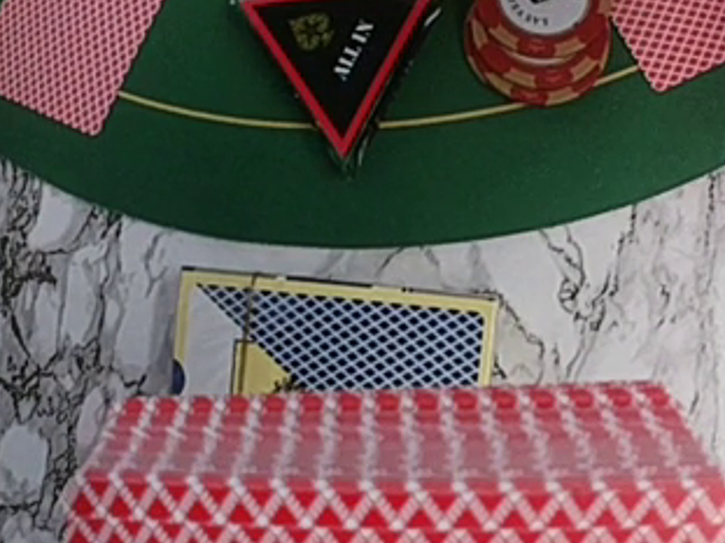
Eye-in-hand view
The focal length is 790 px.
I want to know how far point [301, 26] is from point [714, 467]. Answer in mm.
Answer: 196 millimeters
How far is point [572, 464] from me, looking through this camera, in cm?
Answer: 6.3 centimeters
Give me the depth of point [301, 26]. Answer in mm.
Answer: 228 millimeters
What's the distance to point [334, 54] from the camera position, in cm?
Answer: 22.6 centimeters
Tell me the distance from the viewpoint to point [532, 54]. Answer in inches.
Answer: 8.5 inches
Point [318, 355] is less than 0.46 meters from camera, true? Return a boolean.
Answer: True
